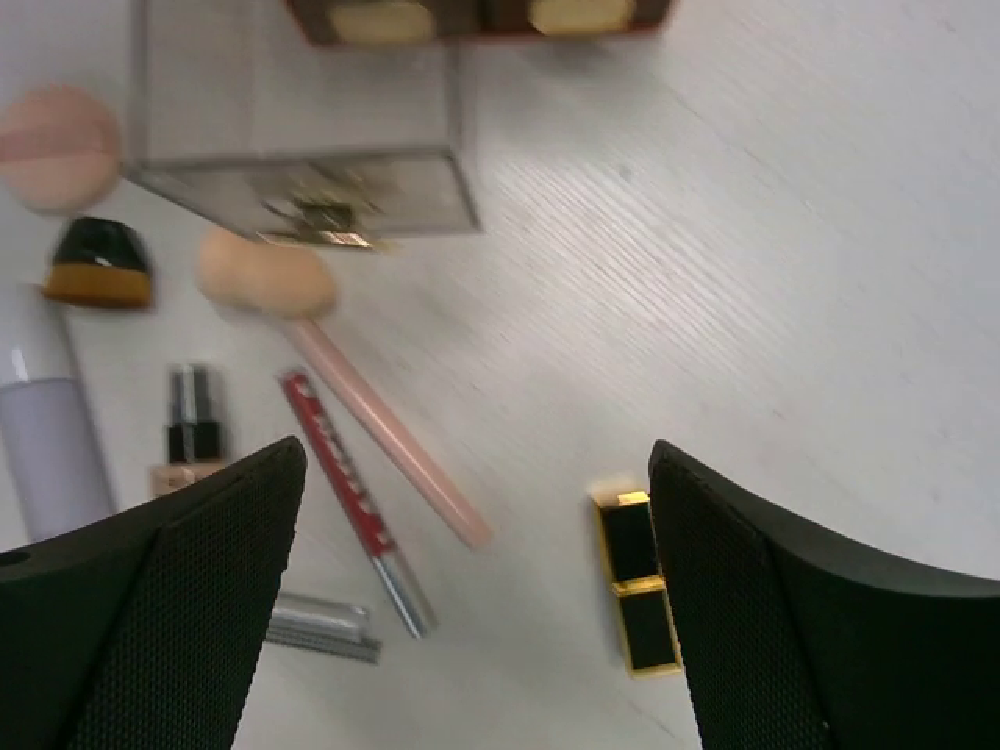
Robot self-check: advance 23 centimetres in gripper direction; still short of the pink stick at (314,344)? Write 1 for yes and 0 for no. 0
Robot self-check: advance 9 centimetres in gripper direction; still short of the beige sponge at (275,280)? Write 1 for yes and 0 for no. 1
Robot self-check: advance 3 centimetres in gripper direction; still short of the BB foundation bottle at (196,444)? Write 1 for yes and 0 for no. 1
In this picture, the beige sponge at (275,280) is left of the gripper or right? left
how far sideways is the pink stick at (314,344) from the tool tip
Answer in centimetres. 7.9 centimetres left
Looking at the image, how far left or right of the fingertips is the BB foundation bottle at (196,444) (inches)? 4.9 inches left
